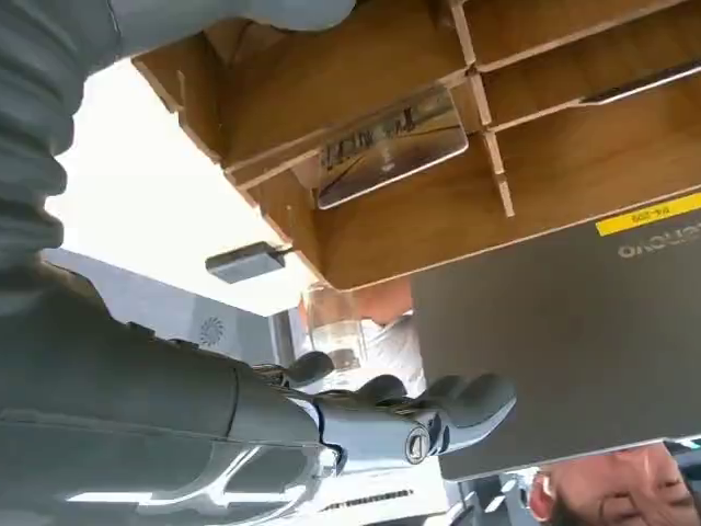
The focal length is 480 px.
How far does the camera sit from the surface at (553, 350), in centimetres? 29.5 centimetres or so.
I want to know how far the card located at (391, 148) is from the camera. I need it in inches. 6.7 inches.
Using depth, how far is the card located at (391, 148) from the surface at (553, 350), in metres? My estimate is 0.197 metres.
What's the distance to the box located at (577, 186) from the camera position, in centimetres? 21.7 centimetres.
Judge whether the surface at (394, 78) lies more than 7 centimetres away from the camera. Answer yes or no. Yes.
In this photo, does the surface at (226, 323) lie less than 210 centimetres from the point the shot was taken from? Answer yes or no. Yes.
